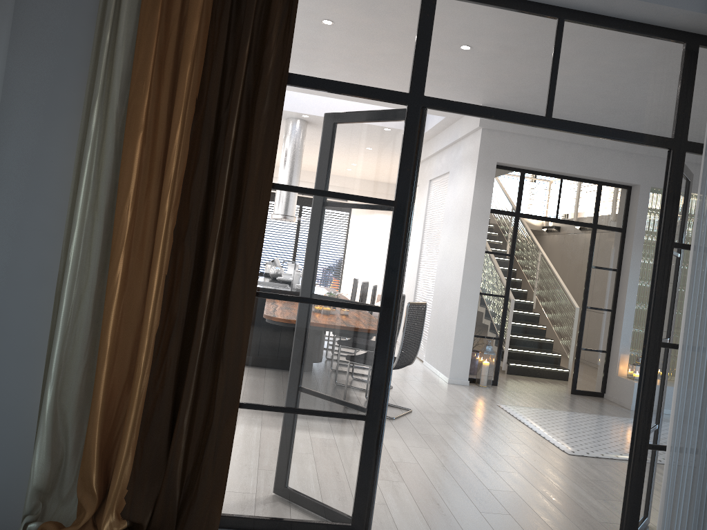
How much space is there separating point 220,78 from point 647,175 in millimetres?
6594

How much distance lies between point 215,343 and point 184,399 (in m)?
0.25

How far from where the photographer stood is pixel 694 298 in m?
2.86

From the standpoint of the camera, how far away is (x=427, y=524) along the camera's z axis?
10.5 feet

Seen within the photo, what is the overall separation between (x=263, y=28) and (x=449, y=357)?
5.52m

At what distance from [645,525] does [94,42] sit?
3460 mm

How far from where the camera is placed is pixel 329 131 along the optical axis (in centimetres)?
291

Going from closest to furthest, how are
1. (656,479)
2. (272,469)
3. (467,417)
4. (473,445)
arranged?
1. (272,469)
2. (656,479)
3. (473,445)
4. (467,417)

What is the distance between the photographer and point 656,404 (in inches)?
123

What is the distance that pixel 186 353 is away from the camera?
8.30 feet

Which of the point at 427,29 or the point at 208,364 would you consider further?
the point at 427,29

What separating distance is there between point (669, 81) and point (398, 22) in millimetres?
1428

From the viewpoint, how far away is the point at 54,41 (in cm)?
254

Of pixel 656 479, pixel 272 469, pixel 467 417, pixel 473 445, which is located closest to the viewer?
pixel 272 469

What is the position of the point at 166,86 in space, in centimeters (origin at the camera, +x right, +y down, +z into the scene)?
(-77, -67, 252)

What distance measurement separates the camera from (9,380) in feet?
8.27

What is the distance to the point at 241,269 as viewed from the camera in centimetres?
247

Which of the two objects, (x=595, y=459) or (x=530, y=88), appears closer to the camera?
(x=530, y=88)

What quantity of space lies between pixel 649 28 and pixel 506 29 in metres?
0.75

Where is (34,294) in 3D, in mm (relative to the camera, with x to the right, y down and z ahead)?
(-1318, 188, 2532)

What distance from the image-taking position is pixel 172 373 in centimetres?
248

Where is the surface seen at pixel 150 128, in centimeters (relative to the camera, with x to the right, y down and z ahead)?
(-84, -50, 253)
